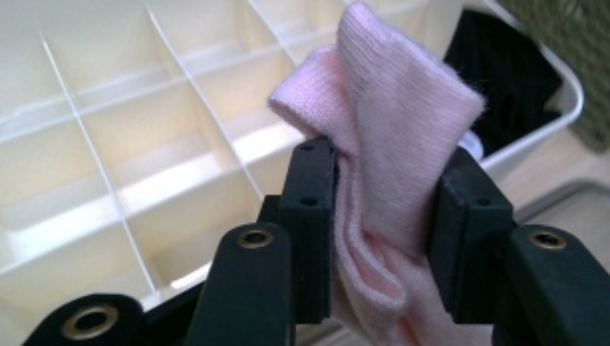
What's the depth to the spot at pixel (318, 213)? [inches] The depth is 3.0 inches.
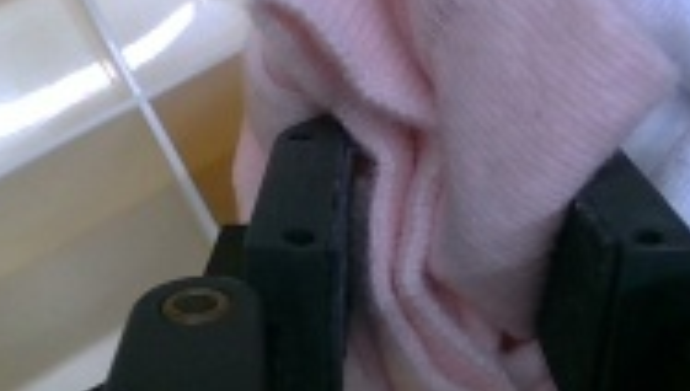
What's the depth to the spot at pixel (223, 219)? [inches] The depth is 5.9 inches.
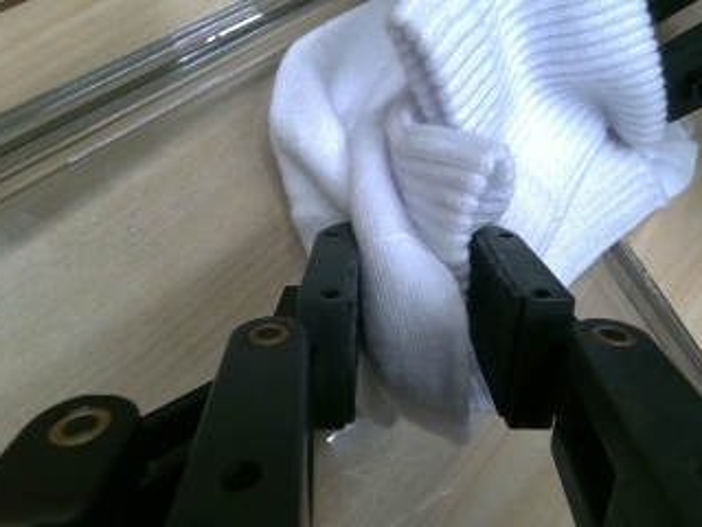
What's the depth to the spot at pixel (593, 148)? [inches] The depth is 4.9 inches.
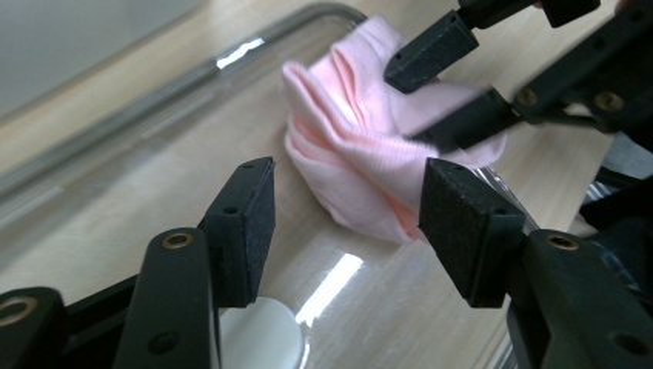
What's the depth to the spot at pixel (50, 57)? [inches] The depth is 4.3 inches.
